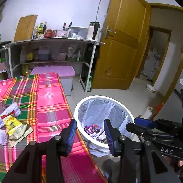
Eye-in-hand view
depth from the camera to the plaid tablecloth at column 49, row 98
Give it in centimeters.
27.7 cm, roughly.
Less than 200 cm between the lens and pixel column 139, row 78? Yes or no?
No
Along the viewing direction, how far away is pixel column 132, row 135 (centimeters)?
I'd say 24.6 cm.
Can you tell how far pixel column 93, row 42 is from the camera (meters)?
Roughly 0.877 m from the viewpoint.
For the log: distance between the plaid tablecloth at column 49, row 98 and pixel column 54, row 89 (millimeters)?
56 mm or so.
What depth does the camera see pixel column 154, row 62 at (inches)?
Approximately 104.1 in.
